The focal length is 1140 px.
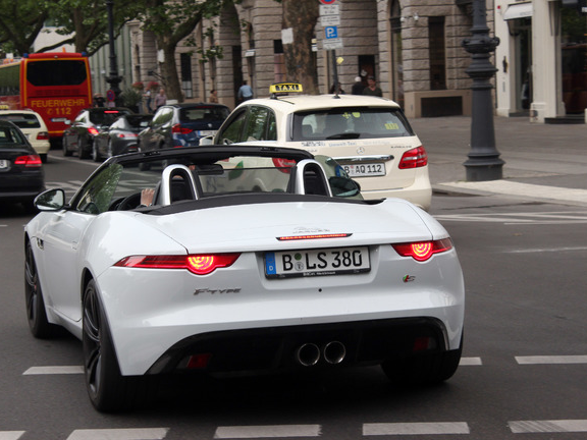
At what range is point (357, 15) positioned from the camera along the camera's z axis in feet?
152

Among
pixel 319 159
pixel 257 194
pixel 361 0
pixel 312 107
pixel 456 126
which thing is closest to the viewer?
pixel 257 194

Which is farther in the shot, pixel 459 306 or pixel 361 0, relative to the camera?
pixel 361 0

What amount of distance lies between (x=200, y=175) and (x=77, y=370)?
1.36 meters

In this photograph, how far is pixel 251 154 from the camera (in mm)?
6577

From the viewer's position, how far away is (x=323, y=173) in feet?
20.7

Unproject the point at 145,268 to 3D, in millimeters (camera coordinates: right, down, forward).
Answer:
(-654, 214, 5050)

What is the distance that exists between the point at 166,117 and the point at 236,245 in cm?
1981

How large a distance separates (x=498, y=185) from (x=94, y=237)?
540 inches

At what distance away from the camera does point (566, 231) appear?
12892mm

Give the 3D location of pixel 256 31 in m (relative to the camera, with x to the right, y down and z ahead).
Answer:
(-1.75, -8.90, 53.80)

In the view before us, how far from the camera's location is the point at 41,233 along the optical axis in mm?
7333

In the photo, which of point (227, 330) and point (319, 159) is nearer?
point (227, 330)

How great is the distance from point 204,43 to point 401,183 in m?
52.2

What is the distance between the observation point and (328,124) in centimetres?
1247

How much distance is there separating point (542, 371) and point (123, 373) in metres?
2.41

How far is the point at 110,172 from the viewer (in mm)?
6714

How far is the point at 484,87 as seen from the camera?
64.3 ft

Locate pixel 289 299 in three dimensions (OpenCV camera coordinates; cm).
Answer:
(-2, 35, 501)

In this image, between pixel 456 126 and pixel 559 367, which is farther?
pixel 456 126

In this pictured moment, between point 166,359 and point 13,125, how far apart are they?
14.2m

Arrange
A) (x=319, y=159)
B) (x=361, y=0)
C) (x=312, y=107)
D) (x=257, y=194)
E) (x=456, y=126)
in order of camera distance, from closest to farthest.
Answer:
(x=257, y=194) < (x=319, y=159) < (x=312, y=107) < (x=456, y=126) < (x=361, y=0)

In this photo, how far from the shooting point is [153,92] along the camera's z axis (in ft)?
218
